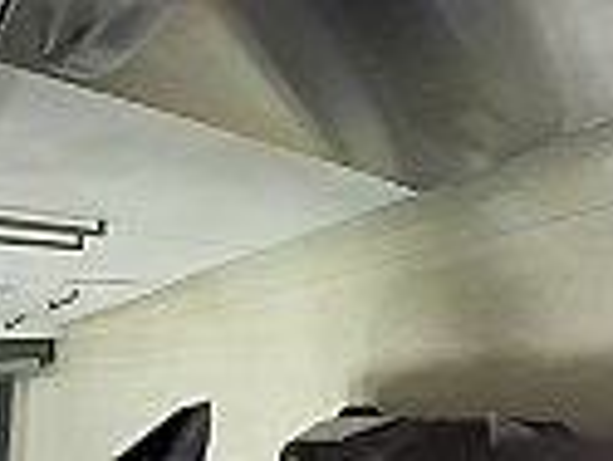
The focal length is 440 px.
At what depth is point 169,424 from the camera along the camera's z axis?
0.586 ft

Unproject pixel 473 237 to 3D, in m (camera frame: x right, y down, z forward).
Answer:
(0.328, 0.014, 0.892)

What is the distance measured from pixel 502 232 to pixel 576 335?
0.695 ft

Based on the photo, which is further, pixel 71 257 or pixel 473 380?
pixel 71 257

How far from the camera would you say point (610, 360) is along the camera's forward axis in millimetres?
730

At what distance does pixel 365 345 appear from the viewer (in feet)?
3.361

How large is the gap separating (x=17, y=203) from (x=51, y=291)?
32.68 inches

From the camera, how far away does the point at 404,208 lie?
1.004 metres

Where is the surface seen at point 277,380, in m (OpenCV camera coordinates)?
(-0.081, 0.409, 1.206)

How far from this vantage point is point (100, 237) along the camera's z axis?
3.062 feet

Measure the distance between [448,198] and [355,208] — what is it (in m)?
0.196

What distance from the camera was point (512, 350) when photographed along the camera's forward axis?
821 mm

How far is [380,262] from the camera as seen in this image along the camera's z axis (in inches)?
40.49

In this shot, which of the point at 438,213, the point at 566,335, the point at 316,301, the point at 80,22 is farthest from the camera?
the point at 316,301

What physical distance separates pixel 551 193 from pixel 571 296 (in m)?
0.183

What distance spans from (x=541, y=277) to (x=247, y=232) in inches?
23.11

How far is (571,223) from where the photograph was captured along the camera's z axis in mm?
789

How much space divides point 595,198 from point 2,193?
965 millimetres

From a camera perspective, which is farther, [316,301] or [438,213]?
[316,301]

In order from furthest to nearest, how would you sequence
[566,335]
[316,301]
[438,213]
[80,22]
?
[316,301]
[438,213]
[566,335]
[80,22]

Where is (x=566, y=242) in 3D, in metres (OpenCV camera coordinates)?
(0.449, 0.021, 0.791)

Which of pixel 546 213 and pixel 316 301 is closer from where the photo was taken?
pixel 546 213

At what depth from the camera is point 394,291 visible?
99.1 cm
